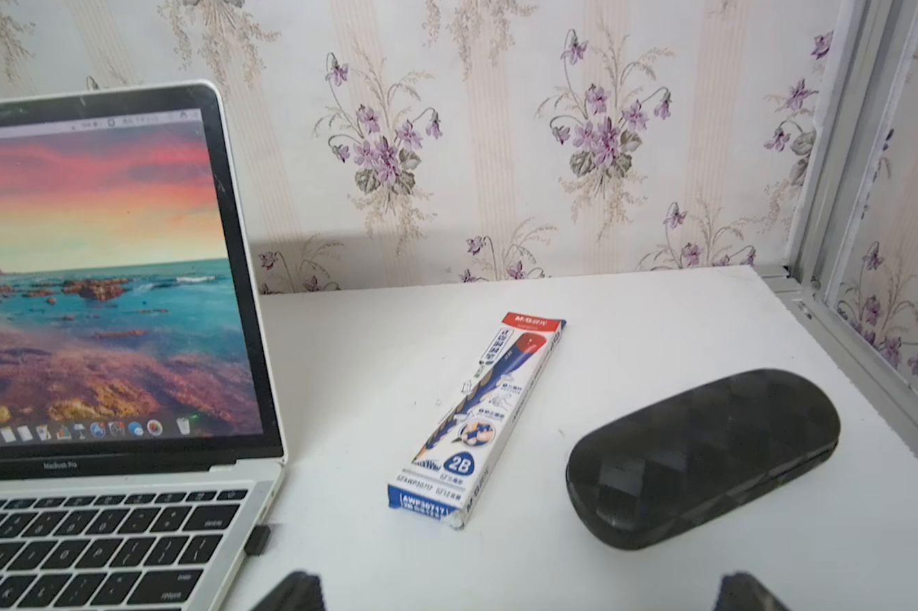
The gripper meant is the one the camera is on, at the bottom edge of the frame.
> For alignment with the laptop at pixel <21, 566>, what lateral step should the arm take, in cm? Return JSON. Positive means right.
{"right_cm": -25.7}
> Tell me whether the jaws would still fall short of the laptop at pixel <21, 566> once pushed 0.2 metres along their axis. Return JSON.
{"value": false}
